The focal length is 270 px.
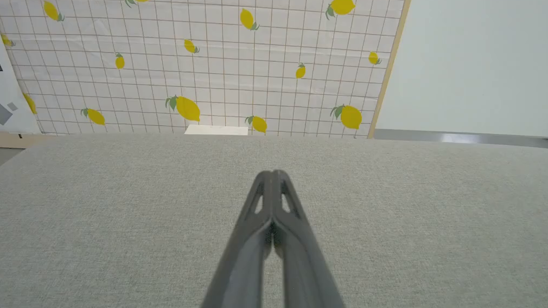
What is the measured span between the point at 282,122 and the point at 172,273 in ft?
2.68

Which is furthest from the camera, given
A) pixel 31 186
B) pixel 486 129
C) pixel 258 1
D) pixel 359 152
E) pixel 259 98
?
pixel 486 129

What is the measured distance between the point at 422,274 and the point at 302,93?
77.9 centimetres

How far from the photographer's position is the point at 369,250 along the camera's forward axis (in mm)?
265

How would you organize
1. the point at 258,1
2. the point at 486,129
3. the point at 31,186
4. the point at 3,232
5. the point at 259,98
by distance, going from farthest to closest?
the point at 486,129 > the point at 259,98 > the point at 258,1 > the point at 31,186 > the point at 3,232

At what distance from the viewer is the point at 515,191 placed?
1.207 ft

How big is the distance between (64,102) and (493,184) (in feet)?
4.01

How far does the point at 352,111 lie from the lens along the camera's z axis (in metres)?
0.99

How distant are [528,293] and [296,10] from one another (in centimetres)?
82.2

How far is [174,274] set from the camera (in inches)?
9.05

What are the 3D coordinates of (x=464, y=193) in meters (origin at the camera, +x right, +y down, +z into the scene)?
(0.249, 0.052, 0.355)

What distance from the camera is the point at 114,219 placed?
279 millimetres

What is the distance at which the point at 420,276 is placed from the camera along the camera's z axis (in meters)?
0.24

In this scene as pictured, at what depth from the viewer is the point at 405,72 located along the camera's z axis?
1.10m

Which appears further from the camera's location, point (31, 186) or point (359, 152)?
point (359, 152)

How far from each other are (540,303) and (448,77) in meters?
1.11

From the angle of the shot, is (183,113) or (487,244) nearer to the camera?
(487,244)

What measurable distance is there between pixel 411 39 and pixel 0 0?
1.38m

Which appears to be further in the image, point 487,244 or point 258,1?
point 258,1

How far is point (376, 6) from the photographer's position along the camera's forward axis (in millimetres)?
820

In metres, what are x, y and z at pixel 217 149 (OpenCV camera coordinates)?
(-0.091, -0.008, 0.424)

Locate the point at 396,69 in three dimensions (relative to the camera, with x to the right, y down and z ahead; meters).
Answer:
(0.487, -0.338, 1.092)

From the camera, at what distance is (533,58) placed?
1.10 m
